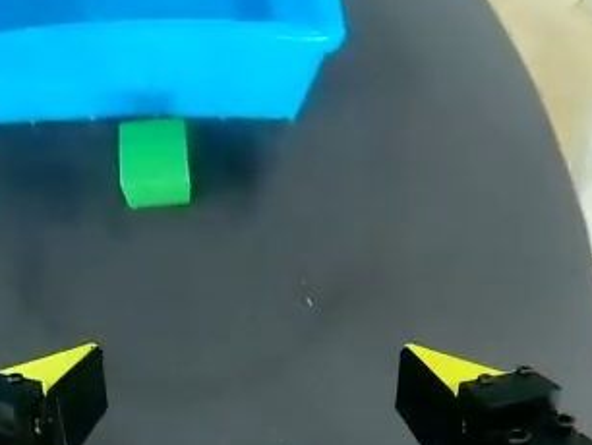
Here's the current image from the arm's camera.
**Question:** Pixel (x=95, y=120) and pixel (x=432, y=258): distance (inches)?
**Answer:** 7.5 in

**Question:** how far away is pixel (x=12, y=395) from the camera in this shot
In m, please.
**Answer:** 0.059 m

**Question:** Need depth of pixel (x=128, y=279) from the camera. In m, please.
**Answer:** 0.170 m

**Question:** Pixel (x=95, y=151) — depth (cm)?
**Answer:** 18.4 cm

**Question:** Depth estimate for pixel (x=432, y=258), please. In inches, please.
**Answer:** 8.1 in

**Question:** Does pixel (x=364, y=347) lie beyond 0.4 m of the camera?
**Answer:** no

